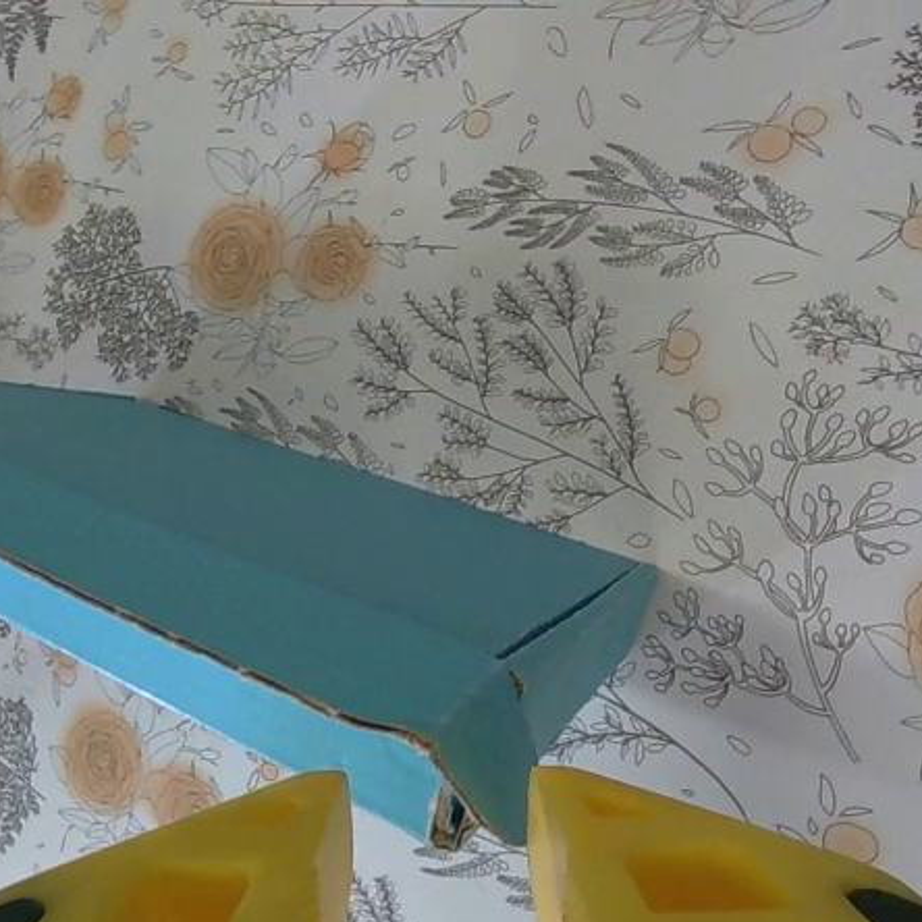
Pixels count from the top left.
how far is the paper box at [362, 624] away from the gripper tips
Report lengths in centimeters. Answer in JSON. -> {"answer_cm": 3.7}
